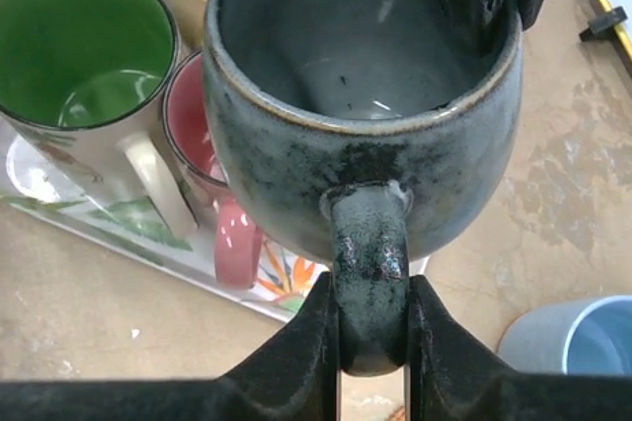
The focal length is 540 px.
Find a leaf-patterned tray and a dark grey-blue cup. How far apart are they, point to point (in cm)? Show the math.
Leaf-patterned tray: at (17, 172), depth ≈ 35.7 cm
Dark grey-blue cup: at (363, 134), depth ≈ 11.9 cm
Difference in the image plane ≈ 24.1 cm
Depth difference = 35.7 - 11.9 = 23.8 cm
Straight-line distance = √(difference in the image plane² + depth difference²) = √(24.1² + 23.8²) = 33.9 cm
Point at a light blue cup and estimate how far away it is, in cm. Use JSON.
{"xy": [619, 335], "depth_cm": 37.0}
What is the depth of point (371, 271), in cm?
11.9
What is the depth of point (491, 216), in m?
0.421
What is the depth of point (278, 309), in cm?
36.2
